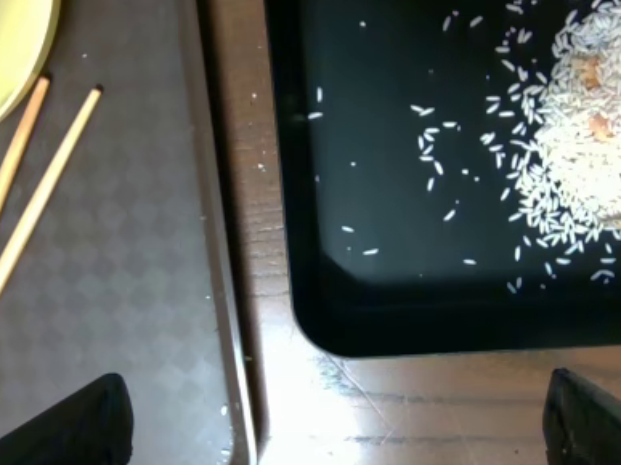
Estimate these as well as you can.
1. If the gripper moves 20 centimeters in the direction it points, is it still short of the black tray seen at x=398, y=302, or not?
No.
2. Do I correct left or right to get aligned with the black tray seen at x=398, y=302?
Looks like right.
